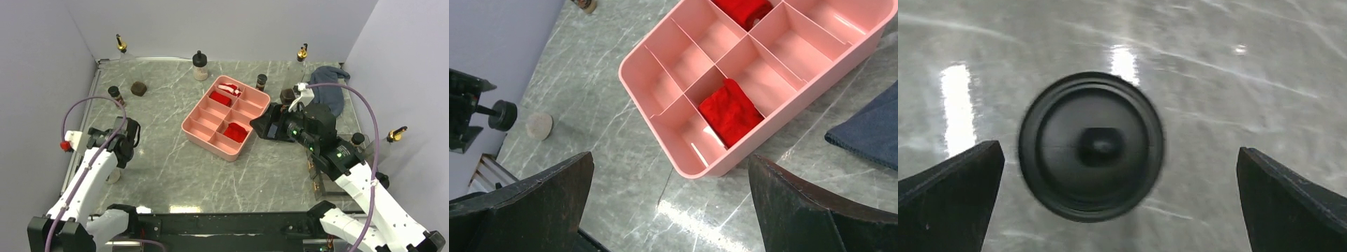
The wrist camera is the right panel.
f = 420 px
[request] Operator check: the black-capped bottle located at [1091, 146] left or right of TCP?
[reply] left
